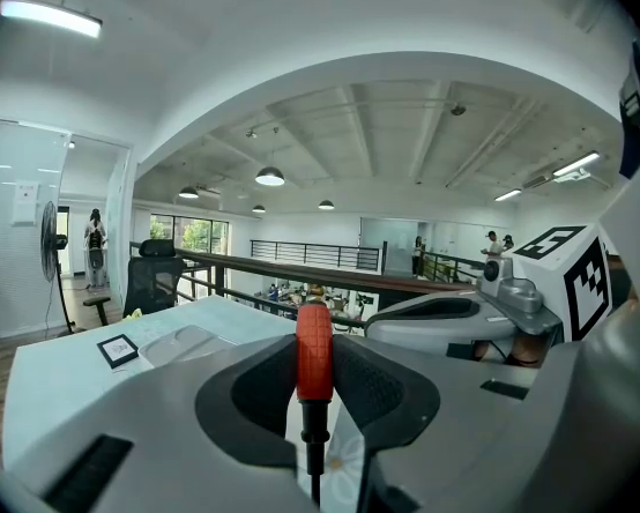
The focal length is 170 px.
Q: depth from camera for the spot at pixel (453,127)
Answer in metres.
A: Around 2.593 metres.
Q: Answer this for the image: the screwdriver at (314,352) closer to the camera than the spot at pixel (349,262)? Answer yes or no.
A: yes
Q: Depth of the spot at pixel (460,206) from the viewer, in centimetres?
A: 508.0 centimetres.
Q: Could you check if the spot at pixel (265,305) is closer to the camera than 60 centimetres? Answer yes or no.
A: no
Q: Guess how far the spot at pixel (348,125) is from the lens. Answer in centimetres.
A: Its depth is about 317.5 centimetres.
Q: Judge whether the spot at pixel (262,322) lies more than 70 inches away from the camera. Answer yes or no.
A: no
